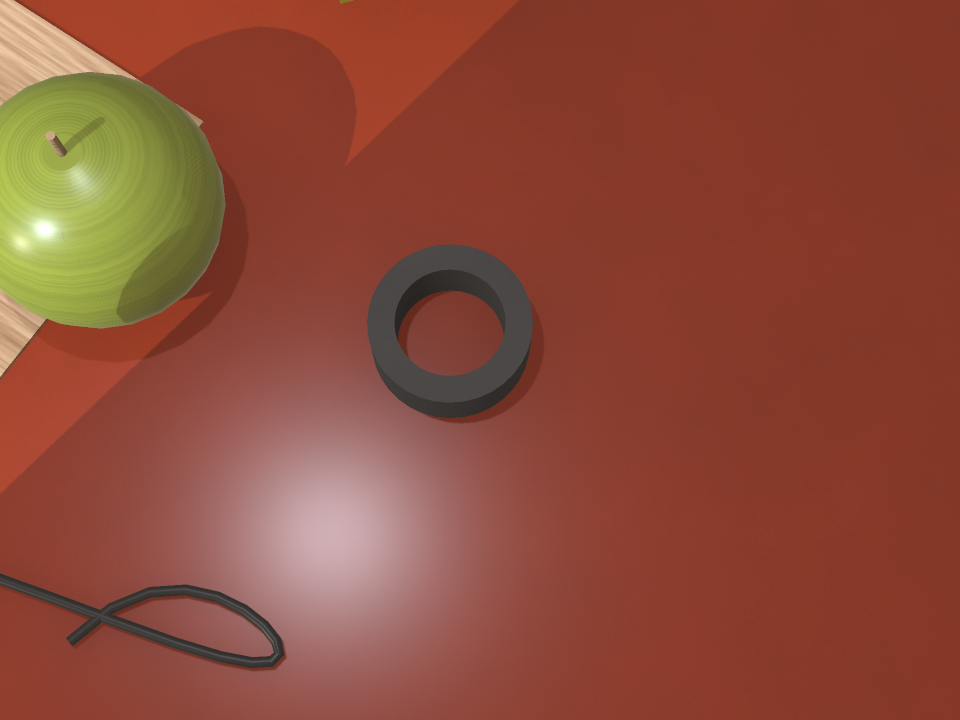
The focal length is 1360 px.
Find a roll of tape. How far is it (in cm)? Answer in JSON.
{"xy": [436, 278], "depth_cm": 40.3}
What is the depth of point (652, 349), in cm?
41.0
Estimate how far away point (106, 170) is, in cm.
35.4
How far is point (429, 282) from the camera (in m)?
0.40
